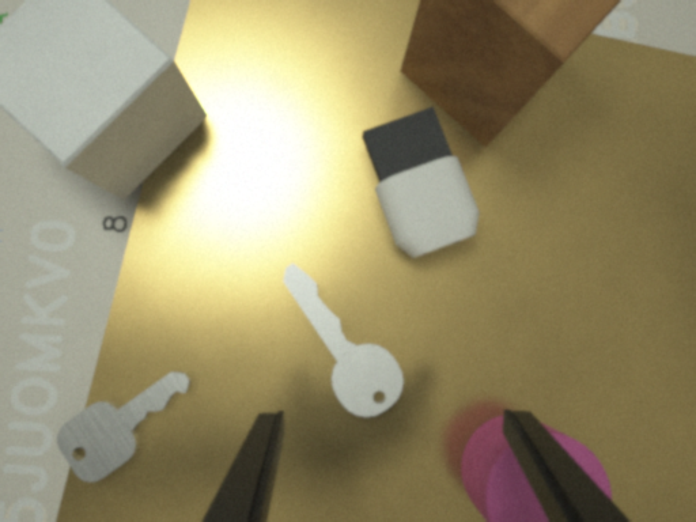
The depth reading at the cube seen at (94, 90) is 13.1 cm.
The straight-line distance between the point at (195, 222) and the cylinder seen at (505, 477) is 11.8 cm.
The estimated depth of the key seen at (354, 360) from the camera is 16.0 cm.
